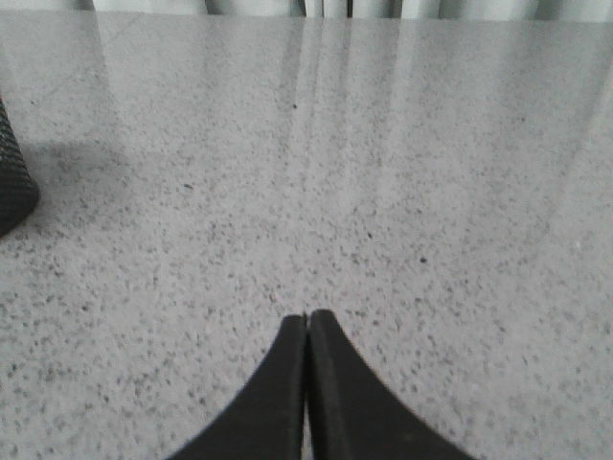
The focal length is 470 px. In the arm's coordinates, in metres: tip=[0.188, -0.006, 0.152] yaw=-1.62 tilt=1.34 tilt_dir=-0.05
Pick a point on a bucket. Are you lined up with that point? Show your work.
Bucket: pixel (13, 177)
Spot straight below the gripper: (315, 441)
Gap right in the picture ≈ -0.137 m
Gap up in the picture ≈ 0.116 m
Picture right, in the arm's axes = (cos(yaw), sin(yaw)) = (cos(-1.62), sin(-1.62)) = (-0.049, -0.999)
Picture up, in the arm's axes = (-sin(yaw), cos(yaw)) = (0.999, -0.049)
Move = gap right · picture right + gap up · picture up = -0.137 · (-0.049, -0.999) + 0.116 · (0.999, -0.049) = (0.123, 0.131) m
New position = tip + move = (0.188, -0.006) + (0.123, 0.131) = (0.311, 0.125) m
Length of the move = √(0.123² + 0.131²) = 0.180 m
Lined up (within 0.02 m)? 0.180 ≥ 0.02, so no
